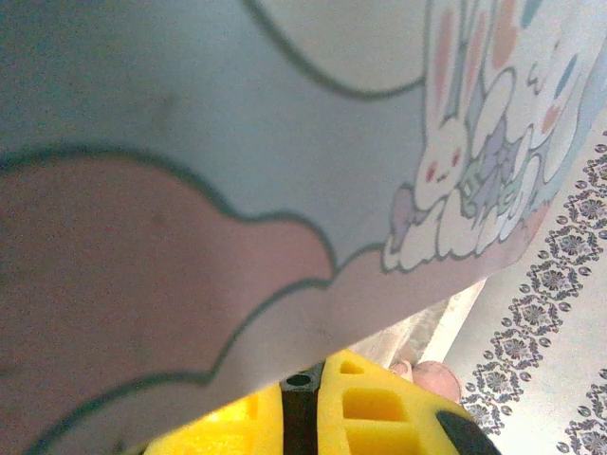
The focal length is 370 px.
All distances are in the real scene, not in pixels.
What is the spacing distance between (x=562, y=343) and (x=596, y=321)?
2.08 inches

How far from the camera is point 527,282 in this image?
0.575m

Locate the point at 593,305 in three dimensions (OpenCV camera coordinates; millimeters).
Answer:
(422, 107, 526)

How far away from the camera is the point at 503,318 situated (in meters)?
0.584

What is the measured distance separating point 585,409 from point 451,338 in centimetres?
19.9

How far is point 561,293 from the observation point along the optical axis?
54.9 centimetres

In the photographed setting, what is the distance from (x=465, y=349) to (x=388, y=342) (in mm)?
367

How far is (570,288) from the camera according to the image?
0.544 meters

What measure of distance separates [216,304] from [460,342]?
0.656 m

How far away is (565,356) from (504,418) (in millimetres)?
129

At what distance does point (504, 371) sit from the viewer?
22.46 inches

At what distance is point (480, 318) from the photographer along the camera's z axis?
0.602m

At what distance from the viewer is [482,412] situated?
0.576 m

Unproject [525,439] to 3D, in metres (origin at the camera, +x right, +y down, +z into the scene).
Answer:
(0.335, 0.306, 0.540)

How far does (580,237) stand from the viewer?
1.801 ft

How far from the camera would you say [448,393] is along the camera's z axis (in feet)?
1.219

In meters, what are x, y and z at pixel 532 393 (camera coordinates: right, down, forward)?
(0.348, 0.241, 0.545)
